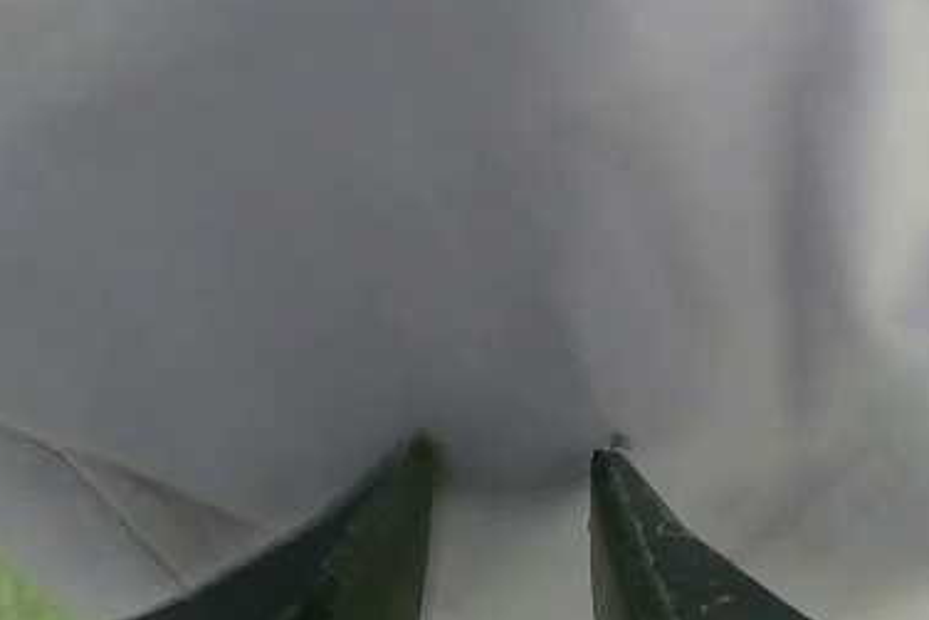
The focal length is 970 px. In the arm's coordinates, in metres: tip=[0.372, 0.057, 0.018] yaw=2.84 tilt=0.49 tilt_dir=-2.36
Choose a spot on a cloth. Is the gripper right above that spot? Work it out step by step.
Cloth: pixel (828, 127)
Where the gripper would land: (495, 433)
Offset right in the picture ~ 0.050 m
Offset up in the picture ~ 0.049 m
Picture right, in the arm's axes = (cos(yaw), sin(yaw)) = (cos(2.84), sin(2.84)) = (-0.955, 0.297)
Picture up, in the arm's axes = (-sin(yaw), cos(yaw)) = (-0.297, -0.955)
Move = offset right * picture right + offset up * picture up = 0.050 * (-0.955, 0.297) + 0.049 * (-0.297, -0.955) = (-0.062, -0.032) m
Target = tip + move = (0.372, 0.057) + (-0.062, -0.032) = (0.310, 0.025) m
Length of the move = sqrt((-0.062)**2 + (-0.032)**2) = 0.070 m
Lined up (within 0.02 m)? 0.070 >= 0.02, so no
